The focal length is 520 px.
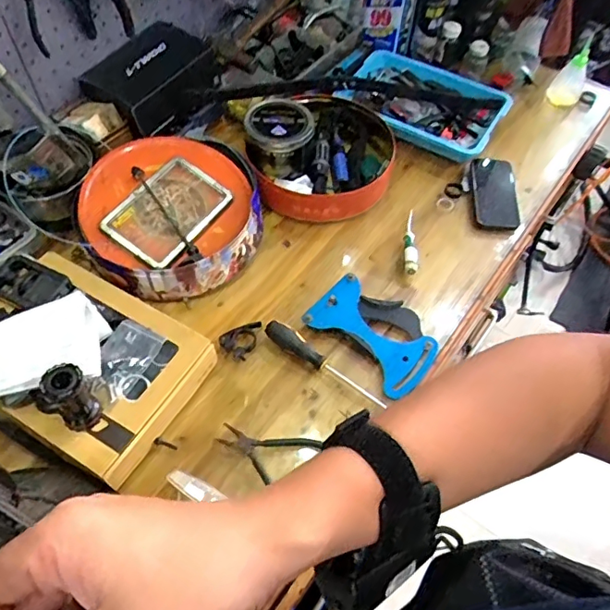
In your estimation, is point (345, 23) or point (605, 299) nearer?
point (345, 23)

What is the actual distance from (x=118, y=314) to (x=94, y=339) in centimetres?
8.0

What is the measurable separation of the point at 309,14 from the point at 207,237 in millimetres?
642

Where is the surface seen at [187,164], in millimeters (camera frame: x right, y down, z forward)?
(-197, -234, 877)

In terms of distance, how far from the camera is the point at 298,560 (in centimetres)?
22.1

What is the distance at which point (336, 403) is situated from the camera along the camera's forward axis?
2.487ft

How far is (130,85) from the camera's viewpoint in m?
0.944

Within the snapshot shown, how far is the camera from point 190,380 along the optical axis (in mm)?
746

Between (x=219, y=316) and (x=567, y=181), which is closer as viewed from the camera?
(x=219, y=316)

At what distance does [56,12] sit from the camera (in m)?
0.835

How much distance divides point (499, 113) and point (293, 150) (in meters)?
0.495

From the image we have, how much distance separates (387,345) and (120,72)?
66.9 centimetres

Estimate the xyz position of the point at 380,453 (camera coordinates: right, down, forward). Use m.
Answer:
(0.037, 0.073, 0.258)

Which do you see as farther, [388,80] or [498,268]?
[388,80]

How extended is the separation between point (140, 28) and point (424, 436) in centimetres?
93.4

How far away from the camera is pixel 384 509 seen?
256mm

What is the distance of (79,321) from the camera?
689 mm

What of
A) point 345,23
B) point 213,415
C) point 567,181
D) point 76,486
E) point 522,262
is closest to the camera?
point 76,486

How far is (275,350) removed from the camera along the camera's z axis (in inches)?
31.37

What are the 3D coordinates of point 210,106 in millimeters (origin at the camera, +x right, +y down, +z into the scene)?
(-184, -385, 1020)

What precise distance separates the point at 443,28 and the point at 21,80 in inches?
31.35

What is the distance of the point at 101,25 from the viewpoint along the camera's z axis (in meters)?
0.902

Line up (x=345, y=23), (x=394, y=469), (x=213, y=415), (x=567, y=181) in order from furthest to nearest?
(x=567, y=181), (x=345, y=23), (x=213, y=415), (x=394, y=469)
